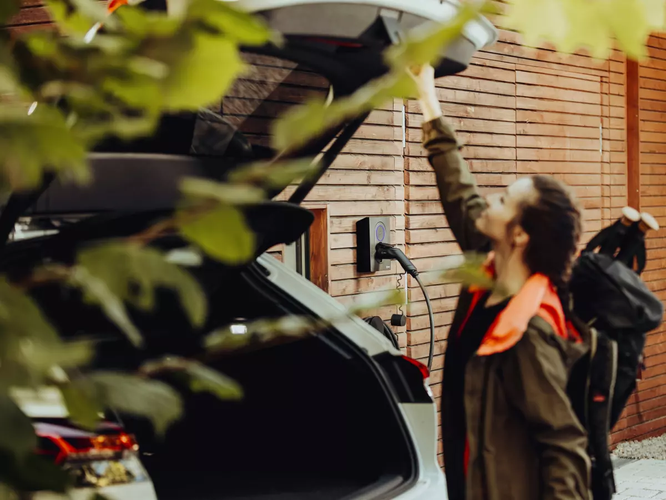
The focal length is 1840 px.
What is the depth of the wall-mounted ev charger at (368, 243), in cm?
834.7
